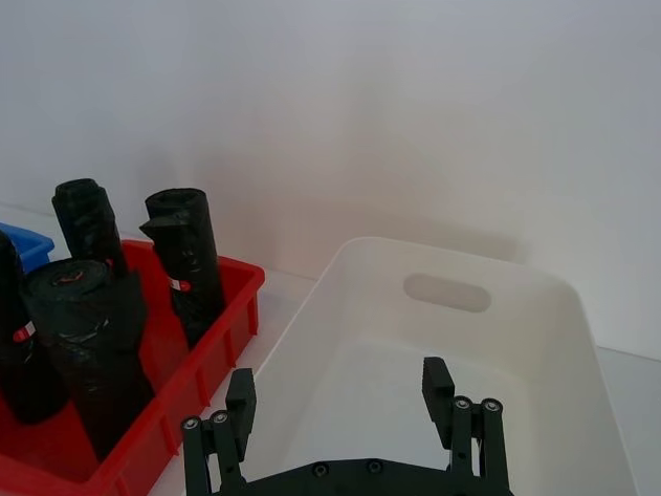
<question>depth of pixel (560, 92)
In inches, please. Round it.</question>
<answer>13 inches</answer>
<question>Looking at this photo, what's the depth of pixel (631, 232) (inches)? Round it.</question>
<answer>14 inches</answer>
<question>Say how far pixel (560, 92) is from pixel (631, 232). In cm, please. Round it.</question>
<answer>14 centimeters</answer>
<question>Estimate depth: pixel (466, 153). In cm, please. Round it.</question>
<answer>38 centimeters</answer>
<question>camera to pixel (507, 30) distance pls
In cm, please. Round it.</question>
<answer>32 centimeters</answer>
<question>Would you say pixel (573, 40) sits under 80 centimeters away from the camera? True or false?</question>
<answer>True</answer>
